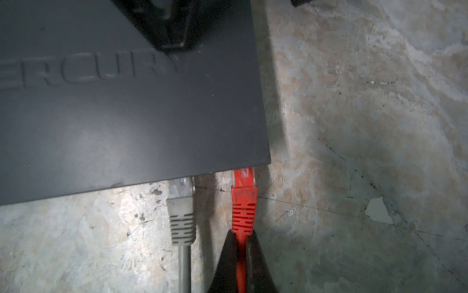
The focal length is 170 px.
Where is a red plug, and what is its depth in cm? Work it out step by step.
Location: (246, 227)
Opposite edges: (231, 230), (253, 230)
Apparent size = 253 - 231 = 22 px
True size ≈ 1.1 cm
Depth = focal length * true size / apparent size = 170 * 1.1 / 22 = 8.5 cm
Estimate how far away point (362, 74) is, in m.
0.111
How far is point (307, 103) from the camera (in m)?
0.106
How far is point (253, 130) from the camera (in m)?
0.082
